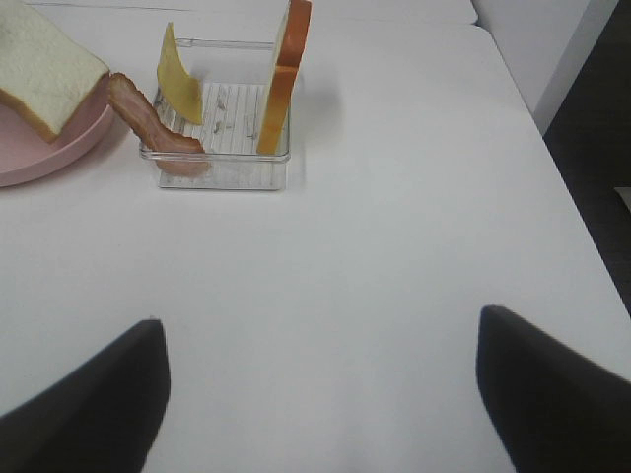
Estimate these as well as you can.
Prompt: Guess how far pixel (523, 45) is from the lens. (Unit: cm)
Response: Somewhere near 59.8 centimeters.

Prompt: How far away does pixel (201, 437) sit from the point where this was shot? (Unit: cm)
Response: 32.5 centimeters or so.

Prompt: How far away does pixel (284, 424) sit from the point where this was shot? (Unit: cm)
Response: Roughly 33.2 centimeters from the viewpoint.

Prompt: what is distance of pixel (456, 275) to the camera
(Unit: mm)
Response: 419 millimeters or so.

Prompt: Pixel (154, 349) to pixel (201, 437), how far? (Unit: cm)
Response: I get 24.7 centimeters.

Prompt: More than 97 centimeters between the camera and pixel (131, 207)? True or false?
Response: False

